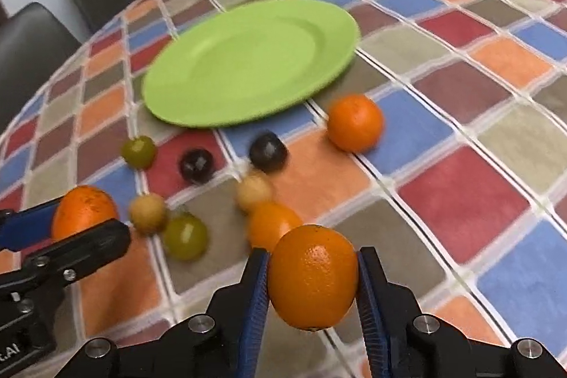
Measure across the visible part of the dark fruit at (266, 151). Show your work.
Physical size ≈ 2.7 cm
Opposite edges: (254, 139), (282, 167)
Size in pixels = √((282 - 254)² + (167 - 139)²) = 40 px
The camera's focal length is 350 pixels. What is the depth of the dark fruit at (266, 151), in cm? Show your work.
Distance from the camera = focal length · physical size / size in pixels = 350 · 2.7 / 40 = 23.6 cm
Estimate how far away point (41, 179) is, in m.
0.295
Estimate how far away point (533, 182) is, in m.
0.202
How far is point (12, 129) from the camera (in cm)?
39.2
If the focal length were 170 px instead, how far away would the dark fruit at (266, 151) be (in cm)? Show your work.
Distance from the camera = focal length · physical size / size in pixels = 170 · 2.7 / 40 = 11.5 cm
